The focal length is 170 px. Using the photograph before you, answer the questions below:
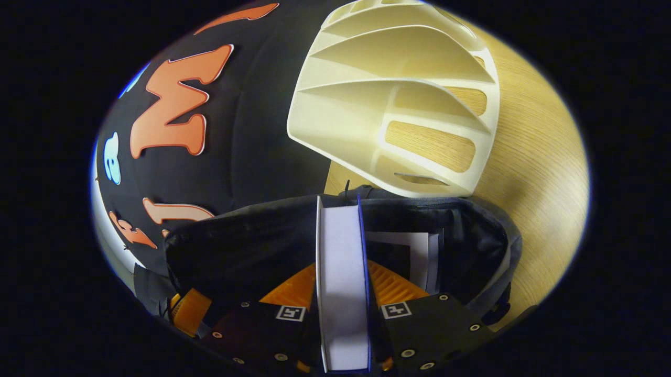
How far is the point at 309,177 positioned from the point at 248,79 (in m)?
0.397

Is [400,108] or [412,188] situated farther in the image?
[400,108]

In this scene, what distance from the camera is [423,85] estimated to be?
0.082 metres

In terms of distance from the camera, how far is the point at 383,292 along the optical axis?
8.7 centimetres

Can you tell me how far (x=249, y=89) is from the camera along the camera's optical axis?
29.4 cm

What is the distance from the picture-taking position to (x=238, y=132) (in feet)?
1.147

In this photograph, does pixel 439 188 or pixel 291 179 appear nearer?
pixel 439 188

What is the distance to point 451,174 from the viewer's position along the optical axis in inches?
7.27

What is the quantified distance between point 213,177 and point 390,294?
0.498m

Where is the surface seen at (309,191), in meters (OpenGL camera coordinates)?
(-0.098, 0.006, -0.577)

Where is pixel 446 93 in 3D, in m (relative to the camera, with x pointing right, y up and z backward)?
(0.078, 0.080, -0.079)

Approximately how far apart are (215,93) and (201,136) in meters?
0.132

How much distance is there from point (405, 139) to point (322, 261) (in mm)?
250

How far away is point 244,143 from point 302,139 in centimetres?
25.2

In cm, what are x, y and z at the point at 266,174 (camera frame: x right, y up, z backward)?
(-21.1, 6.3, -46.4)

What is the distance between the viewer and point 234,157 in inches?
15.03

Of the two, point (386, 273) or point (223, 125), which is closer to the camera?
point (386, 273)

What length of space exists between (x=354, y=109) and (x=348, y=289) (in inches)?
12.06

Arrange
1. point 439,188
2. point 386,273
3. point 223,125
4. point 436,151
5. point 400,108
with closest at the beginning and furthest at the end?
point 386,273 → point 439,188 → point 436,151 → point 400,108 → point 223,125

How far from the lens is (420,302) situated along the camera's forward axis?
6.2cm

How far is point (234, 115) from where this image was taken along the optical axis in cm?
31.7

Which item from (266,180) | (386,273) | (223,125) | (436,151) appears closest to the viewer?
(386,273)

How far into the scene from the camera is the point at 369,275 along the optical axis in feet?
0.360
